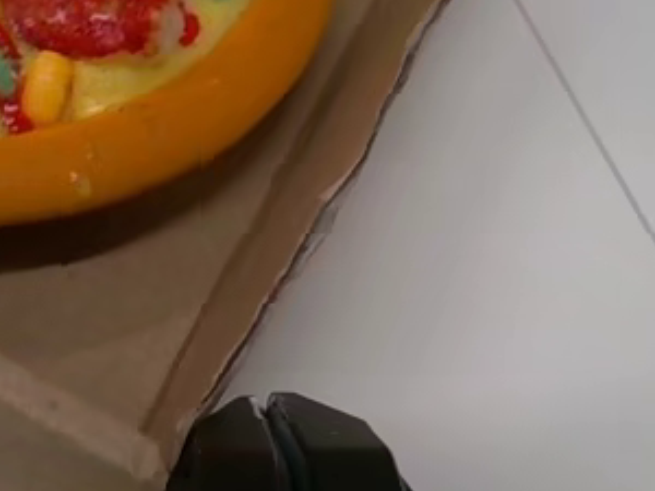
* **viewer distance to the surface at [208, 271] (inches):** 5.7
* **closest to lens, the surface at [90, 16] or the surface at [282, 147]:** surface at [90, 16]
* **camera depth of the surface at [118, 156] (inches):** 4.9
